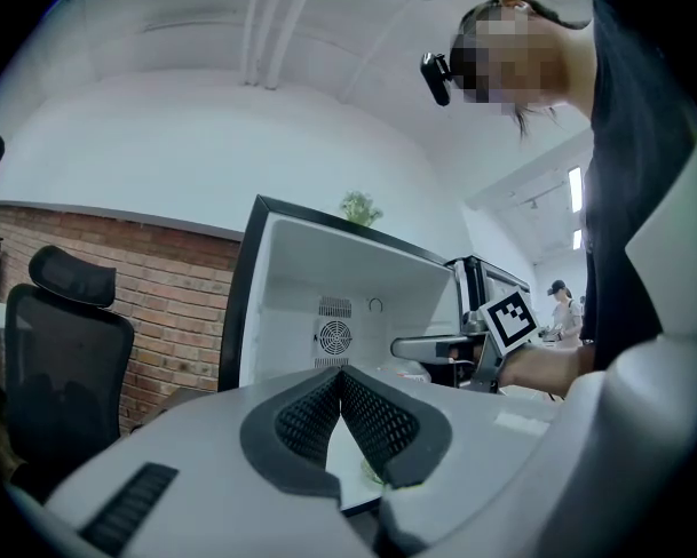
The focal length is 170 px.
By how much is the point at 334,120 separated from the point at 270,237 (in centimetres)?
157.0

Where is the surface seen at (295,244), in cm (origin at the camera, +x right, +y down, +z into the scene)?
(-8.0, -5.3, 25.3)

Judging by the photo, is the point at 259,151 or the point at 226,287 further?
the point at 259,151

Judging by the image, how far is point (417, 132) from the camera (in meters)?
1.559

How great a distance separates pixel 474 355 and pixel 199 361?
2.963 feet

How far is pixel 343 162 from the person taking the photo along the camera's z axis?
1017 mm

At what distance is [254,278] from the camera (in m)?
0.176

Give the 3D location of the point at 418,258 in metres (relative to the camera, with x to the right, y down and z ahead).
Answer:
(0.129, -0.037, 0.308)

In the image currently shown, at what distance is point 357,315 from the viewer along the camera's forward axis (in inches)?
18.34

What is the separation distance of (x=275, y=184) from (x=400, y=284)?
77.6 centimetres

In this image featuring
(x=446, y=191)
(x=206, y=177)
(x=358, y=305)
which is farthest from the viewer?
(x=446, y=191)

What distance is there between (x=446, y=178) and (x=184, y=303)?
87.55 inches

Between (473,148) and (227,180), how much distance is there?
1991 mm

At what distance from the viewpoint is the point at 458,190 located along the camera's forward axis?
1361mm

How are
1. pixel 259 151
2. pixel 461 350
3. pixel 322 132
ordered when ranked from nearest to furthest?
pixel 461 350
pixel 259 151
pixel 322 132

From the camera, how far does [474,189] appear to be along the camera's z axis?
122.4cm

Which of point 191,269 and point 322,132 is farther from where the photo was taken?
point 322,132

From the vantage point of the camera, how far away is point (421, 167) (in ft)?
5.031

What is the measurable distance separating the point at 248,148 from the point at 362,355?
1.145 metres

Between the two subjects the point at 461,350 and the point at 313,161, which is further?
the point at 313,161

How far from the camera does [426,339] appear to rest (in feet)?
0.698

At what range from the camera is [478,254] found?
111.7 cm

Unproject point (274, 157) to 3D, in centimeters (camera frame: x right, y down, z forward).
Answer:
(-40.9, -68.0, 79.4)
